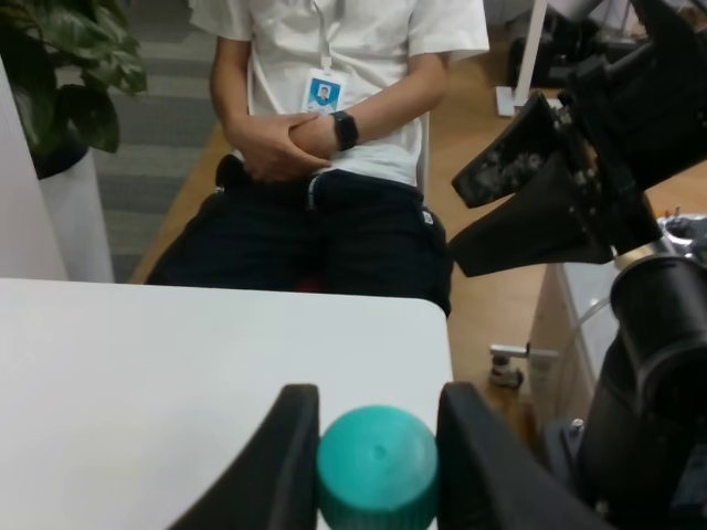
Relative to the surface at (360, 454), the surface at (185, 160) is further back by 1.99 m.
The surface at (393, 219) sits 1.04 m from the camera.
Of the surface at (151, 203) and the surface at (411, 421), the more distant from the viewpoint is the surface at (151, 203).
